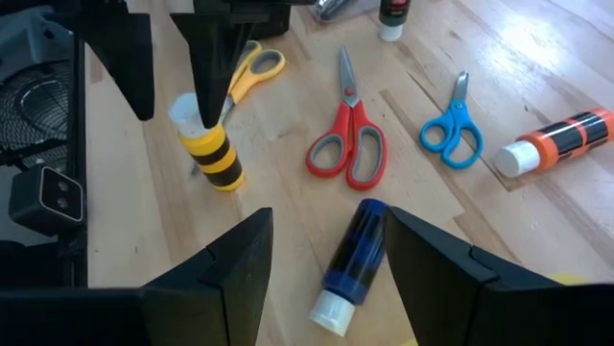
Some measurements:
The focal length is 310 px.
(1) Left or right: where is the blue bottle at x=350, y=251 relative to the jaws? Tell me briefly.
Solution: Right, as far as I can tell.
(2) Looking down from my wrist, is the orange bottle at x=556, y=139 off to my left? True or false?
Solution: false
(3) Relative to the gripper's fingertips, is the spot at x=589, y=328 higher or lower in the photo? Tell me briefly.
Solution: The spot at x=589, y=328 is lower in the photo.
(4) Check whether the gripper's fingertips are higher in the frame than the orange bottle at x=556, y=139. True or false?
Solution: False.
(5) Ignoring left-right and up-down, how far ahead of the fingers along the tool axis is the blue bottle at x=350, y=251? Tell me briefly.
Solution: Approximately 96 mm.
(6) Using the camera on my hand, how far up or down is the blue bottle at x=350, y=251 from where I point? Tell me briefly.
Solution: Target offset 78 mm down.
